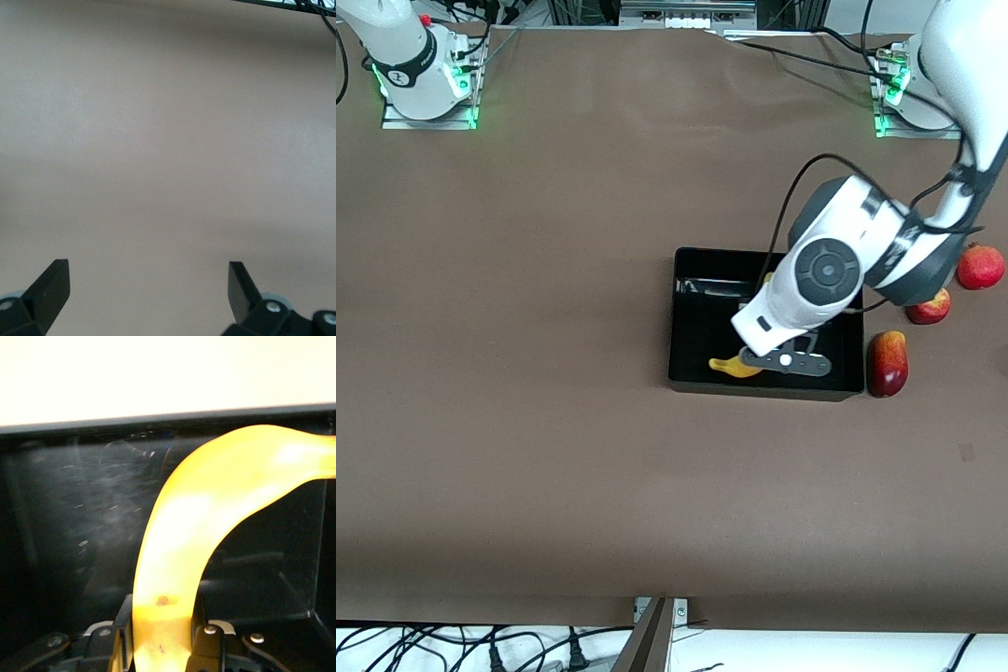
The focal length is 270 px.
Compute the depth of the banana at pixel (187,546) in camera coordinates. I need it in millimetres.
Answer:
117
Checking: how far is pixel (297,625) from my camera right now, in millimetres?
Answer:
290
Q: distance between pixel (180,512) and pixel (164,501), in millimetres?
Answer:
9
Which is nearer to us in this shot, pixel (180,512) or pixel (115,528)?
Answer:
pixel (180,512)
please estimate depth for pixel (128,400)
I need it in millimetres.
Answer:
238
